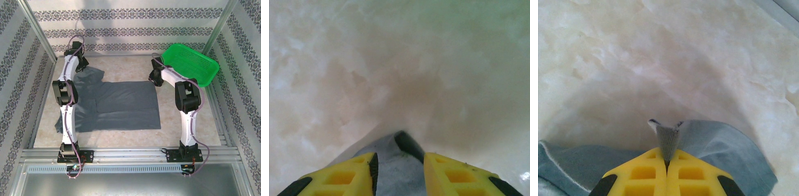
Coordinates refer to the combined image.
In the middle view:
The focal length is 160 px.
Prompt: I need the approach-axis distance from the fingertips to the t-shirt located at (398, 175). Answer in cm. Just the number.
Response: 0.8

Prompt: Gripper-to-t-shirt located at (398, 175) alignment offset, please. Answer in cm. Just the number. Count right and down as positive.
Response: -0.2, +2.4

